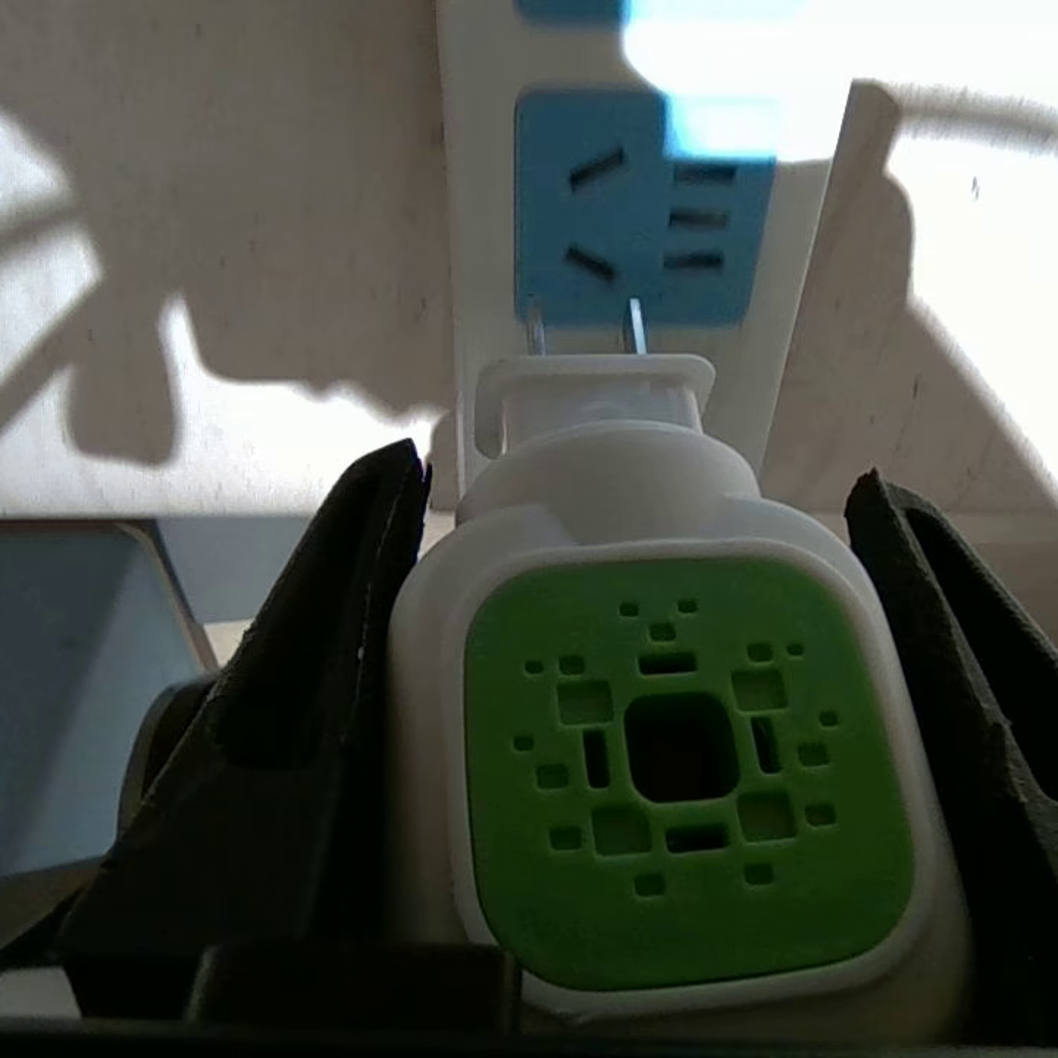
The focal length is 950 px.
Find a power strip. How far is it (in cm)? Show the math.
Location: (613, 210)
Opposite edges: (451, 246), (815, 230)
Apparent size = √((815 - 451)² + (246 - 230)²) = 364 px
True size ≈ 5.1 cm
Depth = focal length × true size / apparent size = 950 × 5.1 / 364 = 13.3 cm
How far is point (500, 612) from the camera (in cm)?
8.0
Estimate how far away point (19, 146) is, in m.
0.140
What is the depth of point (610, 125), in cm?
12.1
